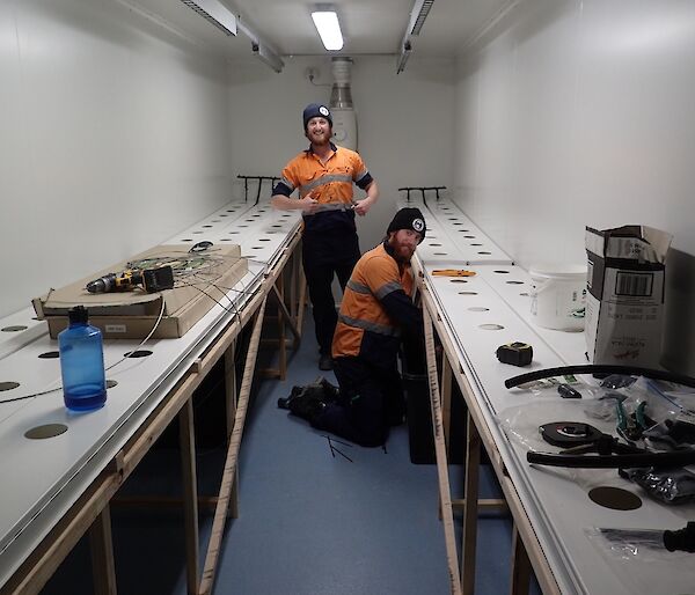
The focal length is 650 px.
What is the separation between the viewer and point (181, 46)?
4.14m

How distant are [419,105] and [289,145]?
1.15m

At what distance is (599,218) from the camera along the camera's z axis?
202cm

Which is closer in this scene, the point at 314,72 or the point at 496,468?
the point at 496,468

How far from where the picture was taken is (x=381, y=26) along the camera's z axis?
412 centimetres

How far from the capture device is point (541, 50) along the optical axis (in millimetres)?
2713

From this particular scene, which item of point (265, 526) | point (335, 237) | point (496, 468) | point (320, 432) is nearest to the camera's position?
point (496, 468)

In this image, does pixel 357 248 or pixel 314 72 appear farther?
pixel 314 72

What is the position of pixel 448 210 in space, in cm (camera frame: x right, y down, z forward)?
(79, -68, 505)

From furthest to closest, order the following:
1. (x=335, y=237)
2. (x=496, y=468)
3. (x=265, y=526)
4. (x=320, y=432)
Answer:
(x=335, y=237), (x=320, y=432), (x=265, y=526), (x=496, y=468)

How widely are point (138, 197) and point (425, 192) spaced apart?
293 cm

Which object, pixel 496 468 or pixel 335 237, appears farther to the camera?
pixel 335 237

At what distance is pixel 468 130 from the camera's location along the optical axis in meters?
4.69

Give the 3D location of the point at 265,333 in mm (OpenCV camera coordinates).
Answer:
(-618, 276, 4934)

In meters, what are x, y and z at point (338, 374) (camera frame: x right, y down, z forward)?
(-0.04, 0.37, 3.16)

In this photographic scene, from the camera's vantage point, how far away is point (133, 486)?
8.87 feet

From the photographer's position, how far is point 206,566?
1.93 m

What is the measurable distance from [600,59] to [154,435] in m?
1.71

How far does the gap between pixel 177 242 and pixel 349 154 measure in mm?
1209

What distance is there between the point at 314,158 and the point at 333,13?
2.77 ft

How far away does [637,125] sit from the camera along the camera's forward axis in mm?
1753

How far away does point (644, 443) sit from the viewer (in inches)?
45.0

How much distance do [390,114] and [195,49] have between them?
1747mm
